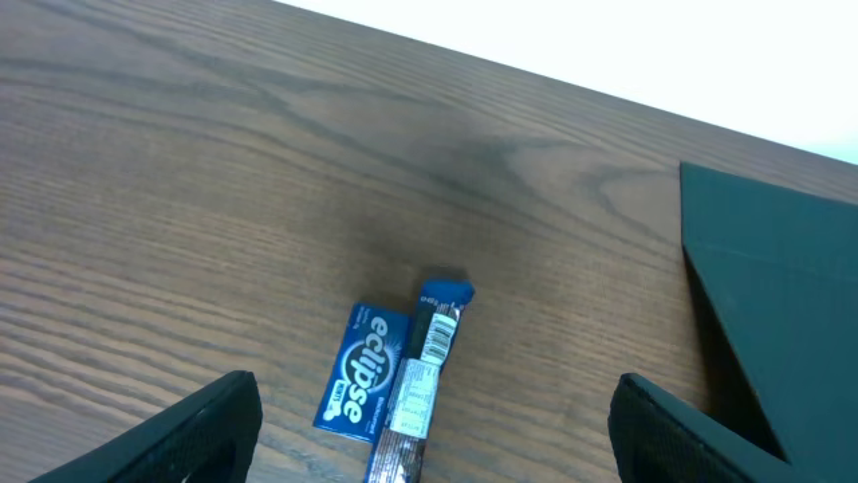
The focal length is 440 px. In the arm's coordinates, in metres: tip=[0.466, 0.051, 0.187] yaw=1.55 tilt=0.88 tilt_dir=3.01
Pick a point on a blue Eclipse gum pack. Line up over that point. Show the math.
Blue Eclipse gum pack: pixel (353, 407)
Going straight down, the gripper lands at: (390, 419)
Error right in the picture ≈ -0.021 m
Error up in the picture ≈ 0.007 m
Picture right, in the arm's axes = (cos(yaw), sin(yaw)) = (cos(1.55), sin(1.55)) = (0.021, 1.000)
Picture up, in the arm's axes = (-sin(yaw), cos(yaw)) = (-1.000, 0.021)
Move = error right * picture right + error up * picture up = -0.021 * (0.021, 1.000) + 0.007 * (-1.000, 0.021) = (-0.007, -0.021) m
New position = tip + move = (0.466, 0.051) + (-0.007, -0.021) = (0.459, 0.030) m
Distance to move = sqrt((-0.007)^2 + (-0.021)^2) = 0.022 m
Lined up to begin with (within 0.02 m)? 0.022 >= 0.02, so no
